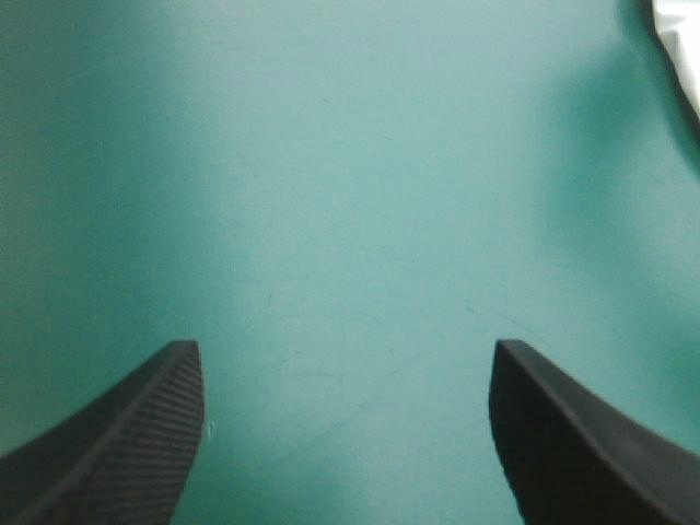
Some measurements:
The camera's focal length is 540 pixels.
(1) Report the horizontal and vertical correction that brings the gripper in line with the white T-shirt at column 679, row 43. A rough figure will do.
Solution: 251 millimetres right, 62 millimetres up
